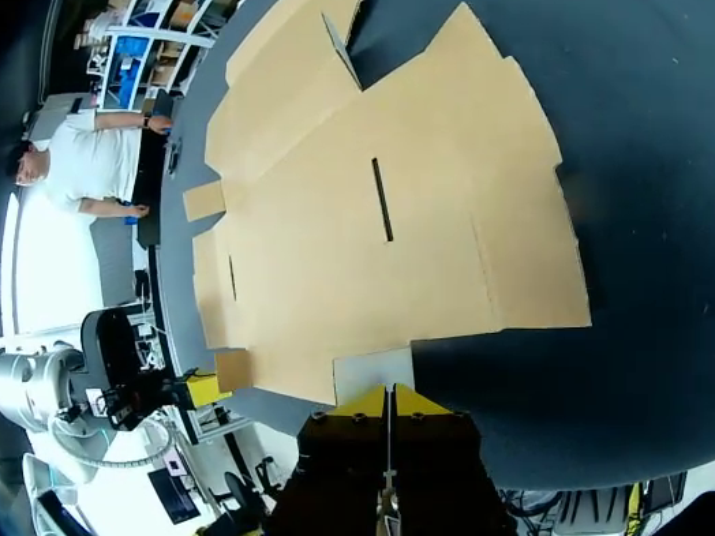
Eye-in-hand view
depth at point (588, 441) (m) = 0.070
estimated depth of point (274, 261) (m) = 0.207
estimated depth of point (258, 274) (m) = 0.227
closest to lens, point (269, 168) or point (425, 321) = point (425, 321)
distance from point (269, 168) to point (571, 293) (m) = 0.213
closer to camera (point (571, 293) vs point (527, 439)) = point (571, 293)
